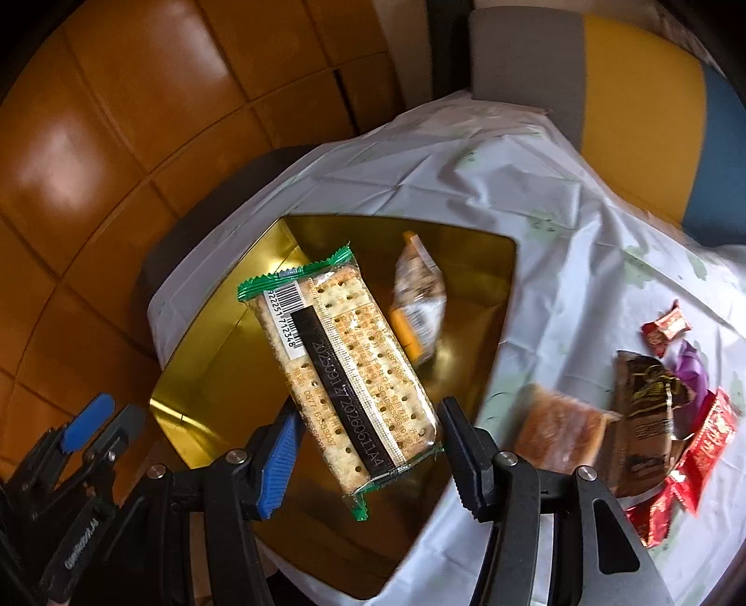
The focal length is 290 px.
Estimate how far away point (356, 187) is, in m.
0.40
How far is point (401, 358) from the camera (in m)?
0.11
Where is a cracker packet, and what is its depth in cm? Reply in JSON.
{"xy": [361, 398], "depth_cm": 10.2}
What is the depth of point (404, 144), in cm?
45.2
